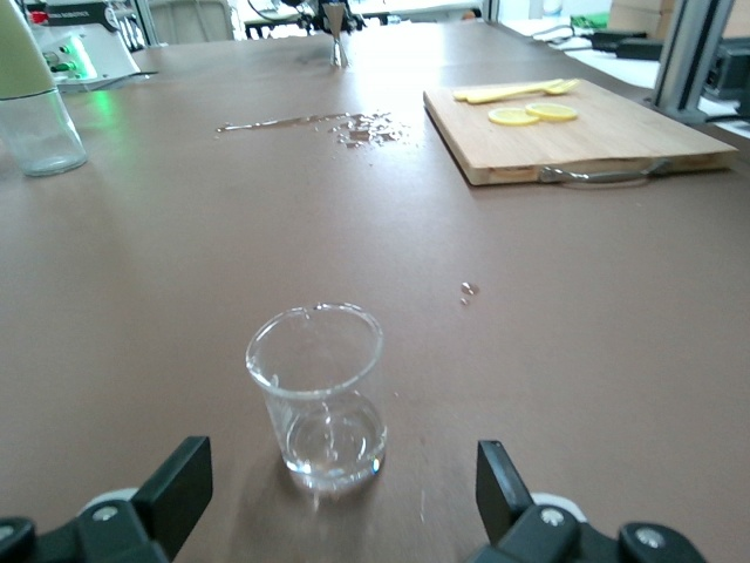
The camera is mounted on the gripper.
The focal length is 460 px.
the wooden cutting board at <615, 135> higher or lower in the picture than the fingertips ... higher
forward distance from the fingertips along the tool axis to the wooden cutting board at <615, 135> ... 0.301 m
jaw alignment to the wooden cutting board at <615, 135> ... right by 0.249 m / up by 0.172 m
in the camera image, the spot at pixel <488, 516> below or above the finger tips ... below
